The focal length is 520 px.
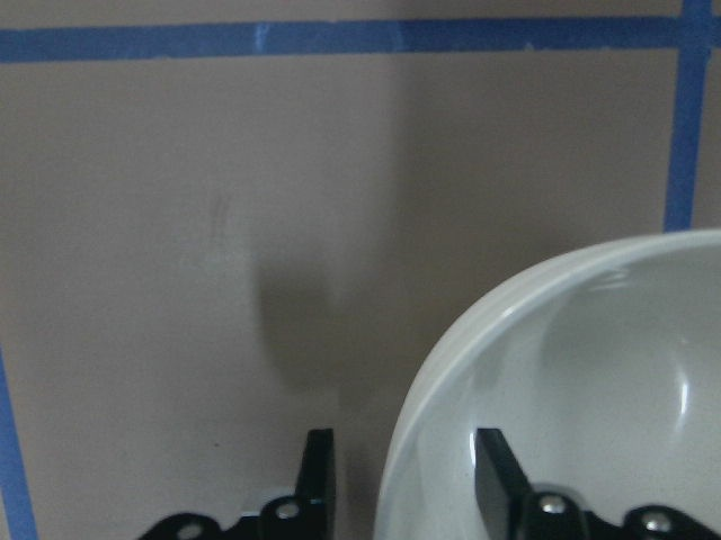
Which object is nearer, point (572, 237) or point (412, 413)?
point (412, 413)

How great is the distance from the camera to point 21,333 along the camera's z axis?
17.7 cm

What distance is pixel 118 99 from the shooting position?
16.2cm

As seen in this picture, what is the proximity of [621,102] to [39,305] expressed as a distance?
20.4cm

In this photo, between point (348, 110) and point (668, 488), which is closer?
point (348, 110)

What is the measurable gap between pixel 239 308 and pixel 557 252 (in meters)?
0.11

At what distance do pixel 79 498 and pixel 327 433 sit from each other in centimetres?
11.1

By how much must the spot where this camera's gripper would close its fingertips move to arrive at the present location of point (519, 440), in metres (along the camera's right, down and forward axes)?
(0.043, 0.003, 0.026)

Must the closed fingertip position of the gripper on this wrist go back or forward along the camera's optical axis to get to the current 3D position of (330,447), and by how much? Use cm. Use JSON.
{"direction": "back", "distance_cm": 2.1}

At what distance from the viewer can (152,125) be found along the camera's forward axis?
16.5cm

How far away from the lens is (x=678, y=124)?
173 millimetres

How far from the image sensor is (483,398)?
182 millimetres

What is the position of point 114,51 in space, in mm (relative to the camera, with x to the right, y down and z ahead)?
(-76, -68, 159)

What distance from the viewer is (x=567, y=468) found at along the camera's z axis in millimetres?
189

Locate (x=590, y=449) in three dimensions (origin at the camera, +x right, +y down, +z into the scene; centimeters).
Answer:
(8.2, 6.4, 18.9)

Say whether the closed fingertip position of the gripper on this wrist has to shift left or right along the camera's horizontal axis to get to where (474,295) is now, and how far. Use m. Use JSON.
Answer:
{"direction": "right", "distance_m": 0.026}

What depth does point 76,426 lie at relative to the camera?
18.5 centimetres

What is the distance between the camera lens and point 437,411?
0.18 metres

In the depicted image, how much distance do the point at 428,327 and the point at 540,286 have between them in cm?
4.1

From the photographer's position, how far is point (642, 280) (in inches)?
6.86

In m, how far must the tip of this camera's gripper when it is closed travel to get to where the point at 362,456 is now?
0.04

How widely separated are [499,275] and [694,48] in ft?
0.31

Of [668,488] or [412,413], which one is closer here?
[412,413]

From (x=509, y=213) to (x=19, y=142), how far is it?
159 mm

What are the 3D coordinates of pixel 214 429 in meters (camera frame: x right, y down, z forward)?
(-0.053, 0.056, 0.187)
